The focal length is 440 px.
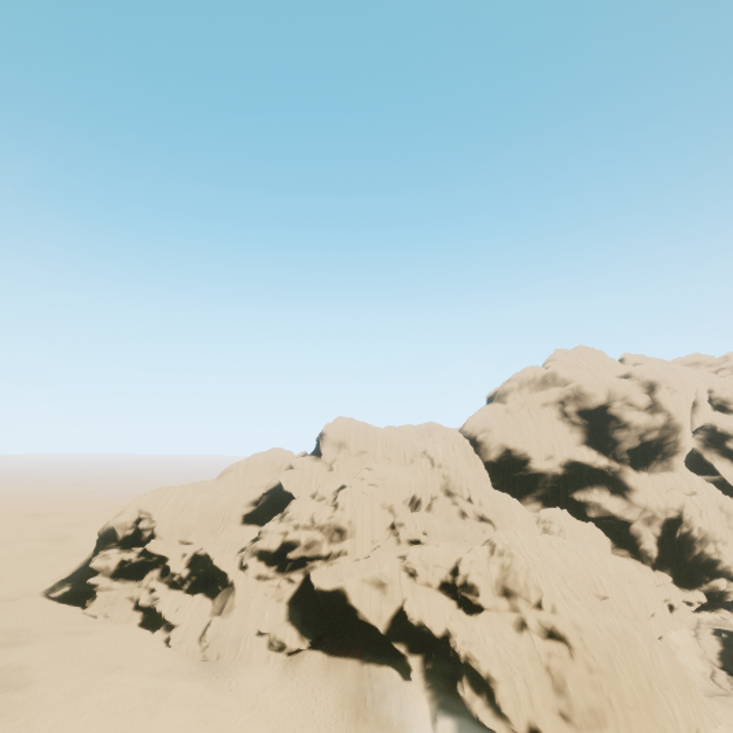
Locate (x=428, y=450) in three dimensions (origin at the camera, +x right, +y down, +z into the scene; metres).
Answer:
(9.20, 13.37, 66.48)

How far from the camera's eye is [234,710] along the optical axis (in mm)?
33490

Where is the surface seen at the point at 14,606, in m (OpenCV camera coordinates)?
(-51.25, 35.34, 59.14)

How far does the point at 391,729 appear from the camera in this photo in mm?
31800

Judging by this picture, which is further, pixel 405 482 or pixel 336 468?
pixel 336 468

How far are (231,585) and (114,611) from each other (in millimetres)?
17241

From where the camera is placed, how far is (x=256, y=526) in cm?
6275

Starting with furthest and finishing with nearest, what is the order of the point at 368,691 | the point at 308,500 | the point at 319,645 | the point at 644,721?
the point at 308,500, the point at 319,645, the point at 368,691, the point at 644,721

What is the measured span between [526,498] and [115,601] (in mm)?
66629

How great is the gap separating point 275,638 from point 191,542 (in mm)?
21177

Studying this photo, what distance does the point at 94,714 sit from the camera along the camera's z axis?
1118 inches

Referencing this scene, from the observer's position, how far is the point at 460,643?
35.8 m

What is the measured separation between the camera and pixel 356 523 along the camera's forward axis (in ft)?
171

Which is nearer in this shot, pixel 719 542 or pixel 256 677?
pixel 256 677

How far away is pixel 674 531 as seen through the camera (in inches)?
2745

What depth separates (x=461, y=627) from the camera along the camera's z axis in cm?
3712

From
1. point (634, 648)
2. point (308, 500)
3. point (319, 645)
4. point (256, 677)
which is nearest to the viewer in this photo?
point (634, 648)

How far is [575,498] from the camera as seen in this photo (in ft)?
251

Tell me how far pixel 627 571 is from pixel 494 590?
27054 millimetres

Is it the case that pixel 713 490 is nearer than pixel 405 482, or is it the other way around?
pixel 405 482

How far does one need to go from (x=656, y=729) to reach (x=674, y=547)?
1967 inches

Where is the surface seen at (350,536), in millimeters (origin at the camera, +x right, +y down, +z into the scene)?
(-2045, 20890, 51988)

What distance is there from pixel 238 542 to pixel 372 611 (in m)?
24.5
